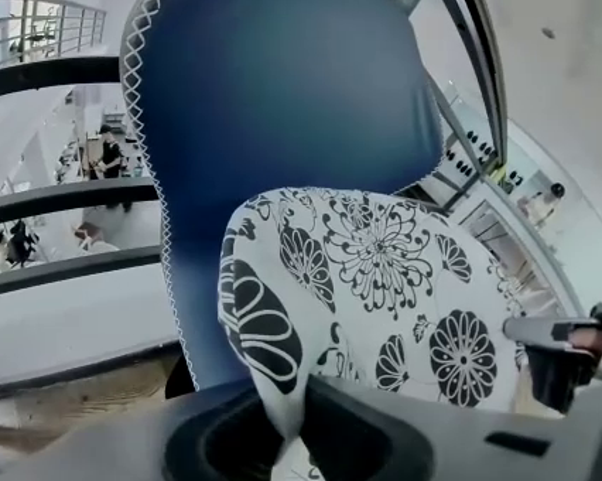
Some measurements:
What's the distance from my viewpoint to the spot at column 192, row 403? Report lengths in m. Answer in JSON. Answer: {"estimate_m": 0.057}
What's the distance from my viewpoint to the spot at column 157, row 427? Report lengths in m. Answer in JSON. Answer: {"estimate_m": 0.042}
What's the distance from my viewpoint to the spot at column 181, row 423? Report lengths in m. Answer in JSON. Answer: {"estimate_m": 0.045}
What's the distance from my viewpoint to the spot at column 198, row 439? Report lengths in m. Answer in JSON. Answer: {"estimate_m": 0.041}
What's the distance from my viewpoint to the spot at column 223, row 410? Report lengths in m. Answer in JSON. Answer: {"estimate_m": 0.055}
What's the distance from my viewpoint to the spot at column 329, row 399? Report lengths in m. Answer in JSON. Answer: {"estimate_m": 0.067}
